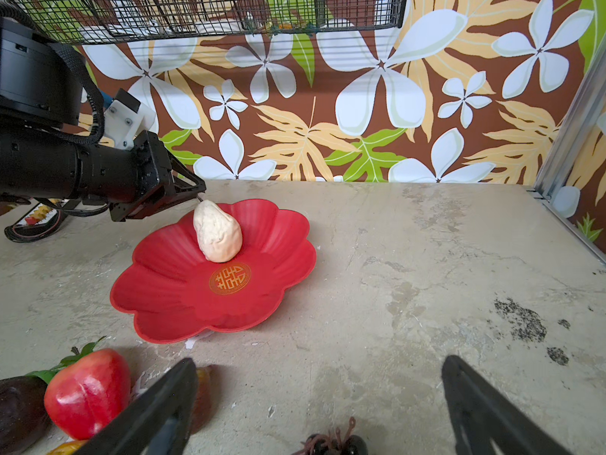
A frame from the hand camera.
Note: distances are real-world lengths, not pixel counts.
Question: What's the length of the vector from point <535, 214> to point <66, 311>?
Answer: 0.754 m

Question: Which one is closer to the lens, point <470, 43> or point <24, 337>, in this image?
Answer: Point <24, 337>

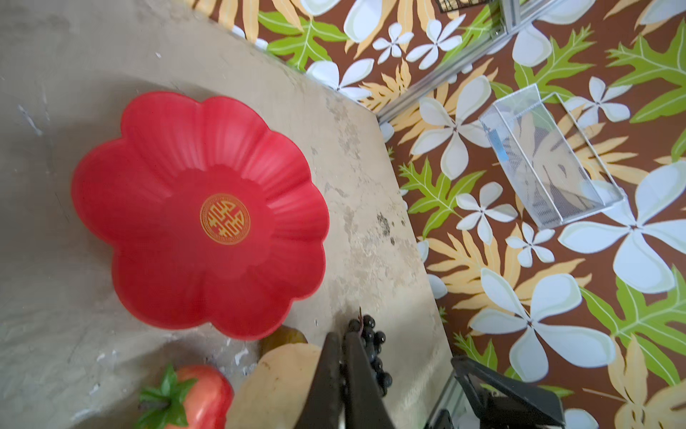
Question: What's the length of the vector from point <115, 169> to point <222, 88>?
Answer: 0.208 m

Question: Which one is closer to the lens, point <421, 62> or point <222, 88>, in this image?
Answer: Point <222, 88>

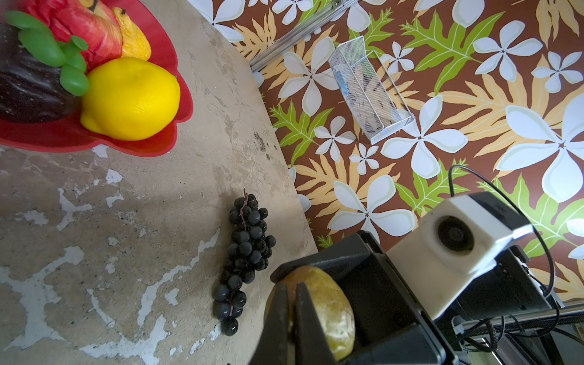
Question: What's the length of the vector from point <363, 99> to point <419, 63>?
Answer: 0.206 m

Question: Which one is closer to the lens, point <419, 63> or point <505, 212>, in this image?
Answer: Point <505, 212>

